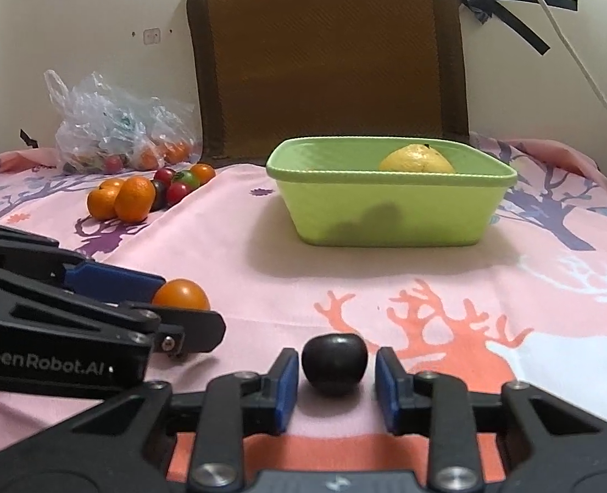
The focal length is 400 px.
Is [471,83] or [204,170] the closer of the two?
[204,170]

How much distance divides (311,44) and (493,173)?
1.132 feet

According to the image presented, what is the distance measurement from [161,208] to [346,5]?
35.9cm

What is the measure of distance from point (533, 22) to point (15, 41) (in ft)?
3.174

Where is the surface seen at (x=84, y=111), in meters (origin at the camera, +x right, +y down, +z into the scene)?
(-0.356, -0.219, 0.569)

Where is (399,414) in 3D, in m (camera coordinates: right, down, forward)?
(0.023, 0.041, 0.092)

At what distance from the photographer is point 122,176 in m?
0.534

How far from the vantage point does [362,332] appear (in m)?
0.187

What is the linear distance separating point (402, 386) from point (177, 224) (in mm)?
259

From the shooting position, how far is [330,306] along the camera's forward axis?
0.207m

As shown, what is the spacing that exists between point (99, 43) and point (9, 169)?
0.321 meters

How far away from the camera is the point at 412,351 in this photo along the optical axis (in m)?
0.171

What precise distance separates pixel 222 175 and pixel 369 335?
292 mm

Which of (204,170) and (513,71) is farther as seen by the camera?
(513,71)

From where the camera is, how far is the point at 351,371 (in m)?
0.132

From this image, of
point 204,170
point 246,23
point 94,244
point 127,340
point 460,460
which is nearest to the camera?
point 460,460

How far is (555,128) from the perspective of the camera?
483mm

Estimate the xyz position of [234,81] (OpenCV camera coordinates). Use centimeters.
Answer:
(-10.4, -24.3, 56.4)

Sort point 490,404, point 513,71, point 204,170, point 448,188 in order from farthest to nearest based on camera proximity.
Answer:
point 513,71 > point 204,170 > point 448,188 > point 490,404

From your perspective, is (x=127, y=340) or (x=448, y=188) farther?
(x=448, y=188)

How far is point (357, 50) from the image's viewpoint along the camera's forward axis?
500 millimetres

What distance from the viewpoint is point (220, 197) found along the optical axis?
0.390 meters

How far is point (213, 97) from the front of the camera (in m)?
0.587
